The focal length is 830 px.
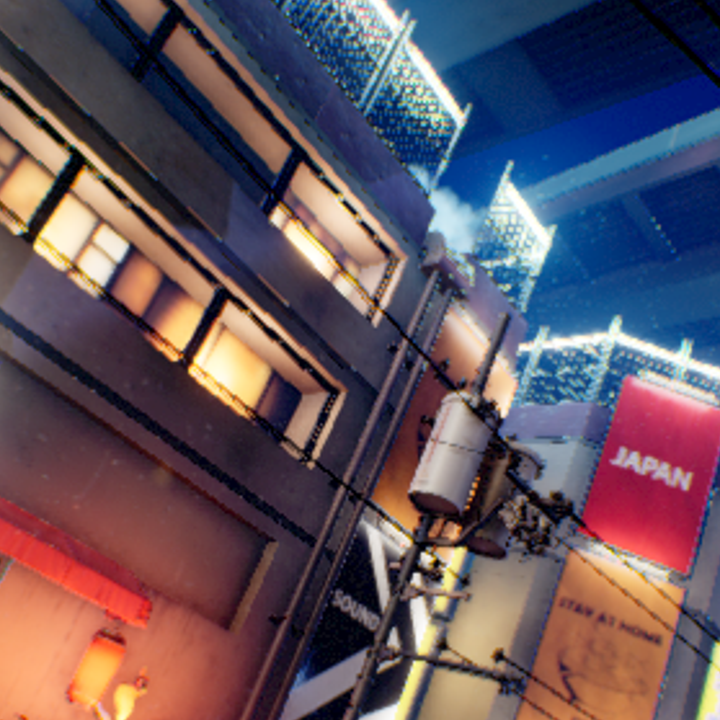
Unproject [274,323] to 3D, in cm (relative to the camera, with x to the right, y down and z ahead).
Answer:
(-140, -50, 1352)

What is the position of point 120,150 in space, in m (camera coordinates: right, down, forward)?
(-3.35, -2.80, 11.86)

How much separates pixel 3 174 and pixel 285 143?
4783 mm

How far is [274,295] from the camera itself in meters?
13.6

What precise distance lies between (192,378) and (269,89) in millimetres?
4951

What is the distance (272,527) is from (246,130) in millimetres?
6779

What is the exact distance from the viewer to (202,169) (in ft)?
42.1

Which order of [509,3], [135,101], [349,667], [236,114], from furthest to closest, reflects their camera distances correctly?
1. [509,3]
2. [236,114]
3. [349,667]
4. [135,101]

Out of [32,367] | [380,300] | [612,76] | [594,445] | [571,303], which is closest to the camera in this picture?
[32,367]

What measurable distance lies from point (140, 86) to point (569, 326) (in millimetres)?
26110

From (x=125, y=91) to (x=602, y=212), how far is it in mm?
23716

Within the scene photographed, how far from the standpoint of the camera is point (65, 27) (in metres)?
11.5

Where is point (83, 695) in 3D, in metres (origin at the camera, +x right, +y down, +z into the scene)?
(-3.47, 4.22, 9.71)

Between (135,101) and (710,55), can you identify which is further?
(710,55)

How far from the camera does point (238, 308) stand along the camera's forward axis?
44.4ft

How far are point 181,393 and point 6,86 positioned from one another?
4.53 m

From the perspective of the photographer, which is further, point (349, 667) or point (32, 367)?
point (349, 667)

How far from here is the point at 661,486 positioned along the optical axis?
19025 millimetres

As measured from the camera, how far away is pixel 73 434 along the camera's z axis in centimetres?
1112

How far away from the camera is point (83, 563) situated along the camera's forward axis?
31.8ft

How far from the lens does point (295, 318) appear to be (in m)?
13.8

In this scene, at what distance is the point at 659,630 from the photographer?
17.4m

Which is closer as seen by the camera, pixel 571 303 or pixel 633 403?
pixel 633 403
